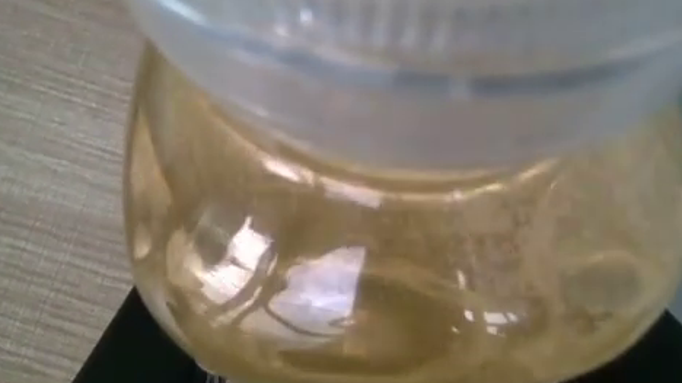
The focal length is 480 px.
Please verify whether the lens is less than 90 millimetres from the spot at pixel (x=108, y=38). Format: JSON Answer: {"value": false}
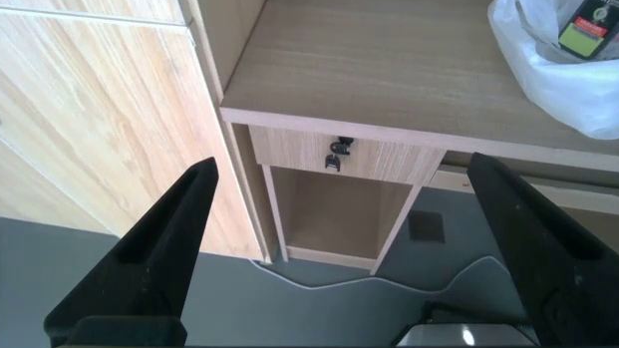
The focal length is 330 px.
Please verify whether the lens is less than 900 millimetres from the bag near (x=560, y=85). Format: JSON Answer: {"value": true}
